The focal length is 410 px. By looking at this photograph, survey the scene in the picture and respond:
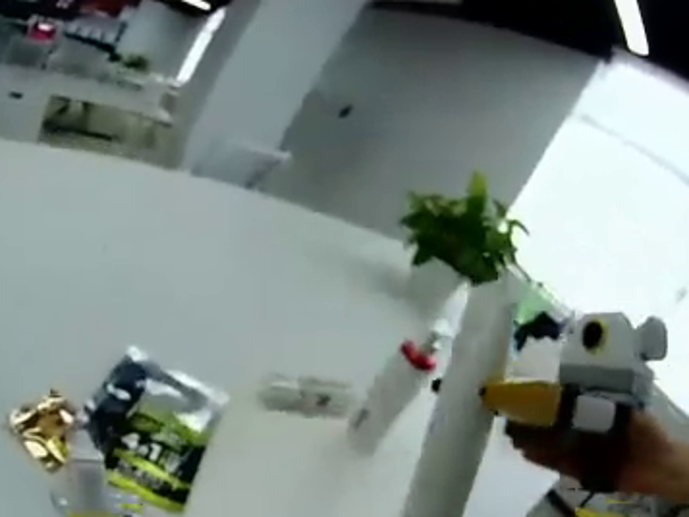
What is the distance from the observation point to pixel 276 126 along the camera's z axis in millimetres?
2950

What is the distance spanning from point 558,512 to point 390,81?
3263mm

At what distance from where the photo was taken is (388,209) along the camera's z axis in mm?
2998

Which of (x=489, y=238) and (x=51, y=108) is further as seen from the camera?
(x=51, y=108)

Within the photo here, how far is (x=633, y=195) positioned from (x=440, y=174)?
1.308m

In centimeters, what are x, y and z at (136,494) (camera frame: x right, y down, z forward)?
(-15.9, 16.9, 23.9)

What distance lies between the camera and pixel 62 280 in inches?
16.66

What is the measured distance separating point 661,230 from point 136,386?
8.198ft

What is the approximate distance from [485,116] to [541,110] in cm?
40.0

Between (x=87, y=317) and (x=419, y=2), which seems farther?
(x=419, y=2)

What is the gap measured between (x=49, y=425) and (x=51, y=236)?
1.181 feet

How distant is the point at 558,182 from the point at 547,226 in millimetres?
300

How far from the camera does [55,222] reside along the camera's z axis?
533mm

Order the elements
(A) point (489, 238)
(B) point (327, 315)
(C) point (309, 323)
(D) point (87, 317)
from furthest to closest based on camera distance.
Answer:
(A) point (489, 238)
(B) point (327, 315)
(C) point (309, 323)
(D) point (87, 317)

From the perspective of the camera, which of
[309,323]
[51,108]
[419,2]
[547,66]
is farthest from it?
[51,108]

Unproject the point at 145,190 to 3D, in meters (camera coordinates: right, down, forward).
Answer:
(-0.453, -0.177, 0.864)

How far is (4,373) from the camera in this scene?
261mm

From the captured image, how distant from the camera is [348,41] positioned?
3.534 metres

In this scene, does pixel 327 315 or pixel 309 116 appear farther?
pixel 309 116

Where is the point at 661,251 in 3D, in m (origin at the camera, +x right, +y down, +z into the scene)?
(1.762, -0.147, 1.800)

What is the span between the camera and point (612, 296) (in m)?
1.953

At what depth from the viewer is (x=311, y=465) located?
36.8 centimetres

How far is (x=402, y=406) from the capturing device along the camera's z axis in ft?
1.376
